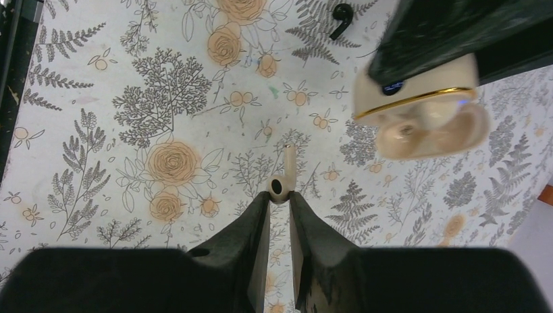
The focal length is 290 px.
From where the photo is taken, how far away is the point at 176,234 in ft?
0.898

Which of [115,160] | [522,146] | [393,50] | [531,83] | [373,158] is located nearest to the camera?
[393,50]

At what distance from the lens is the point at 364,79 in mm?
134

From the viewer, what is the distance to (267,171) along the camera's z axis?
0.287 metres

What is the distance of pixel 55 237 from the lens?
23.6cm

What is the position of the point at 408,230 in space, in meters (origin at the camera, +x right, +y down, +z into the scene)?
(0.181, 0.102, 0.396)

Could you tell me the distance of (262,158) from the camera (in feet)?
0.920

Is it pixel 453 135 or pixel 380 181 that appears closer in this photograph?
pixel 453 135

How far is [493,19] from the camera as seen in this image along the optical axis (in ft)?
0.283

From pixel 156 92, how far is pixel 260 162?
10.9 centimetres

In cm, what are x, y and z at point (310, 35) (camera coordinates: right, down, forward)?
(3.0, -10.7, 25.8)

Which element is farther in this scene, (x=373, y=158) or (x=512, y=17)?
(x=373, y=158)

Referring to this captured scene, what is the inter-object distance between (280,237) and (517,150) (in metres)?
0.386

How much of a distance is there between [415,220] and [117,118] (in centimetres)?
37.5

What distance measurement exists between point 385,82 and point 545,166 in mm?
533

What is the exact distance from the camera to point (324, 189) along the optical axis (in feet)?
1.049

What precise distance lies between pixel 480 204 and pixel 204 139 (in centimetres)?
42.9

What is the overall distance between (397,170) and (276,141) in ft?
0.543

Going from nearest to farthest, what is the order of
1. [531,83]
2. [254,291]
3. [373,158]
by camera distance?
[254,291]
[373,158]
[531,83]

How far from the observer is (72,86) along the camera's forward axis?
208 millimetres

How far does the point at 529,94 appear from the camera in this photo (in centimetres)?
39.6

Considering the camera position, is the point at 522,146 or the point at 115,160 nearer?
the point at 115,160

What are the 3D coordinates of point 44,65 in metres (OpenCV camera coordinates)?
(-0.157, -0.061, 0.199)
